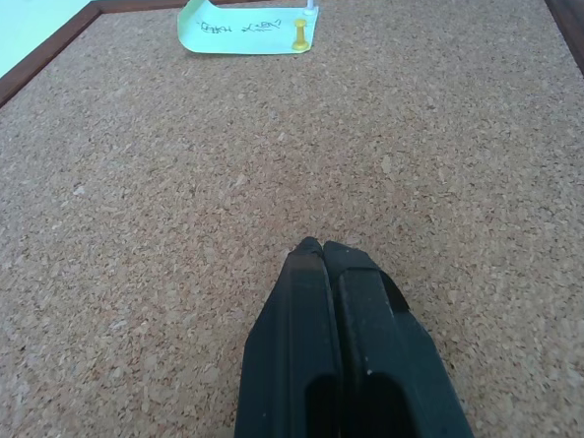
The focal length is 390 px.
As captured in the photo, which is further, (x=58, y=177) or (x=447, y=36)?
(x=447, y=36)

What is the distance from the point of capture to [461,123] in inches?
5.30

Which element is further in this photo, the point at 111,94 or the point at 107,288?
the point at 111,94

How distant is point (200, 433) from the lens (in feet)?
0.271

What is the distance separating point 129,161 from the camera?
14.7 centimetres

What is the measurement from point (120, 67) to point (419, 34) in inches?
5.91

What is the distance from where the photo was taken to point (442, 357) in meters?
0.086

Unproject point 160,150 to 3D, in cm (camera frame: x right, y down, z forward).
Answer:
(-5.1, -2.7, 14.8)

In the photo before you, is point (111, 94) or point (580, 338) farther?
point (111, 94)

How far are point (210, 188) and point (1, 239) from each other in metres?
0.074

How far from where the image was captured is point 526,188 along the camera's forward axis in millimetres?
113

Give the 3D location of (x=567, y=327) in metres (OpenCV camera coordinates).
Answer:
(0.063, 0.025, 0.086)

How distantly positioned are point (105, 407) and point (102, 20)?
0.248m

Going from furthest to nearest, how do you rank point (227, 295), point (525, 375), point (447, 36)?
point (447, 36)
point (227, 295)
point (525, 375)

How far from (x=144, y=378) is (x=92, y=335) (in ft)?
0.070

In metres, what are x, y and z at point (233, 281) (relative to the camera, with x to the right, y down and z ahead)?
(-0.016, 0.017, 0.106)

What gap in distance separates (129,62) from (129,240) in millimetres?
125

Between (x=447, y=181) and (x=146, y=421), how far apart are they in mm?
105

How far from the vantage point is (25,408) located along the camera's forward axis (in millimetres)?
91

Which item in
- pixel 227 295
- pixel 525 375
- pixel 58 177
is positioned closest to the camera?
pixel 525 375

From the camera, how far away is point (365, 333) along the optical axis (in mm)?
65

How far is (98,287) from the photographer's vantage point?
0.363 feet

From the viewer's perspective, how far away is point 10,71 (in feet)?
0.695
